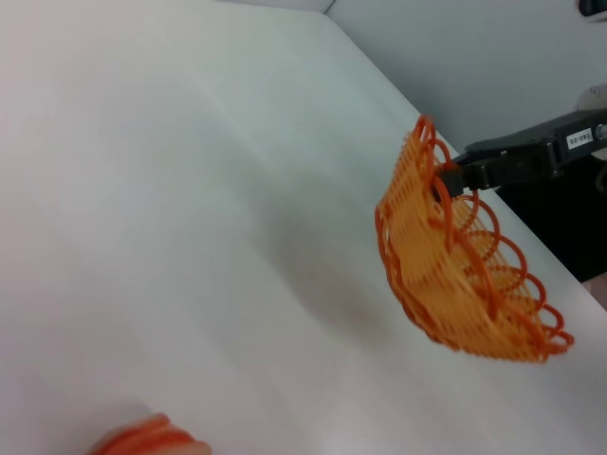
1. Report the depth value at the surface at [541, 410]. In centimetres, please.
46.7 centimetres
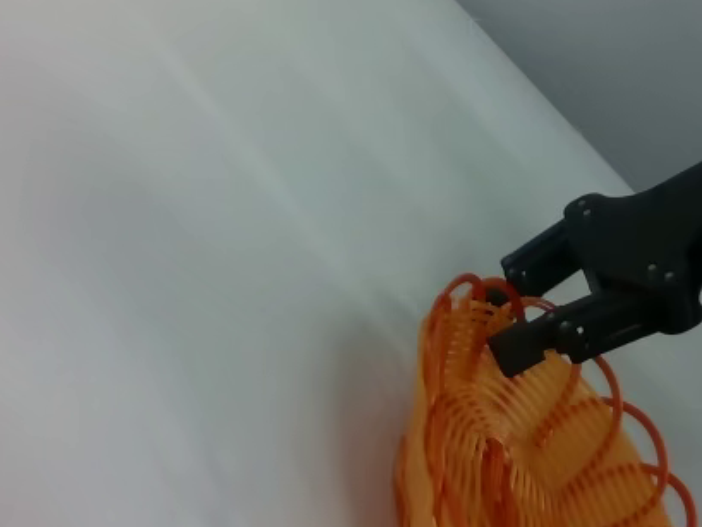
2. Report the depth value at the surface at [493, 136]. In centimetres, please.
66.0 centimetres
